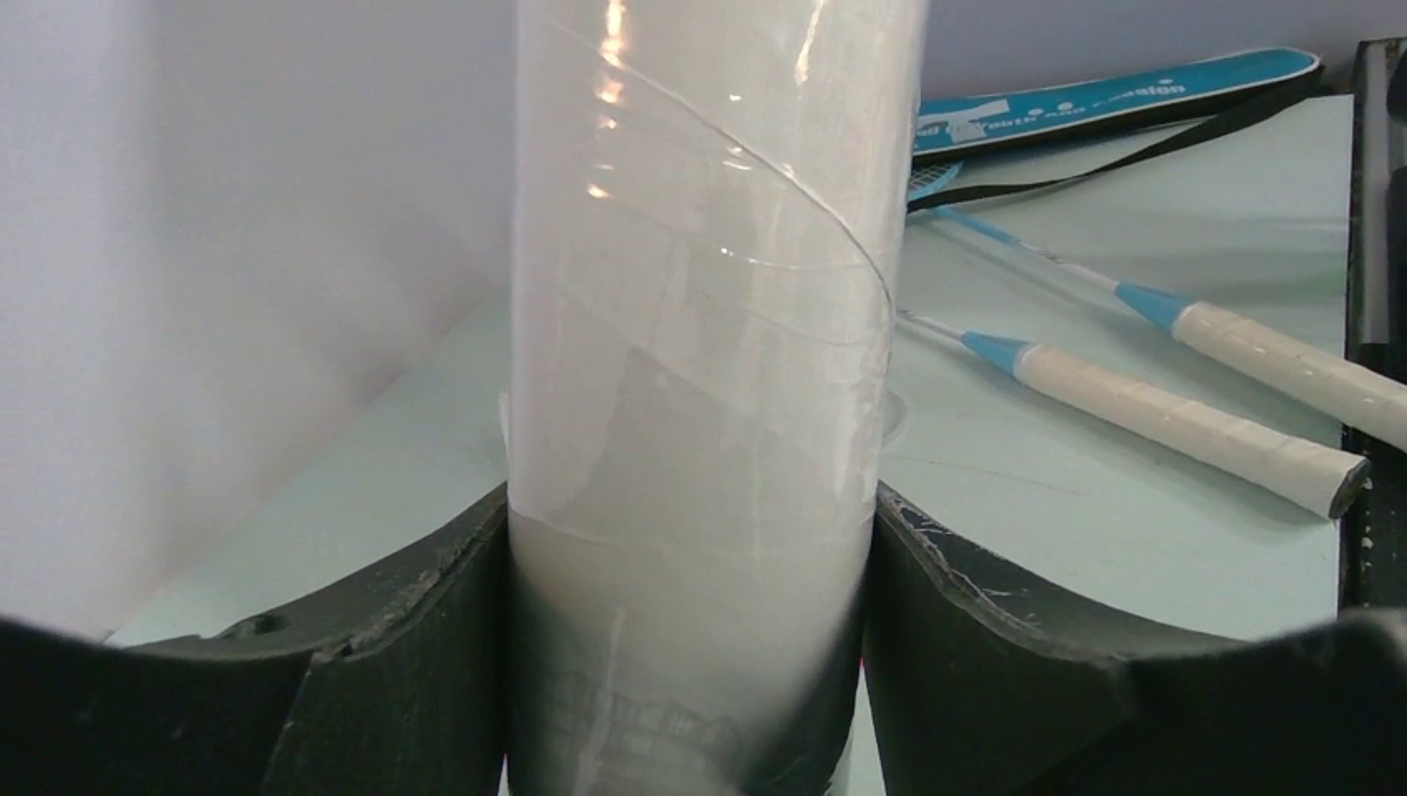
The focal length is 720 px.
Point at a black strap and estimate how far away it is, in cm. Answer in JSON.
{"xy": [1276, 98], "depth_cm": 54.6}
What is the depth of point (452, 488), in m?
0.532
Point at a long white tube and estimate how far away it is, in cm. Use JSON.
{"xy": [715, 115], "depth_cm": 7.9}
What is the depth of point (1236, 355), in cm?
36.4
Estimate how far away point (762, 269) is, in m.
0.084
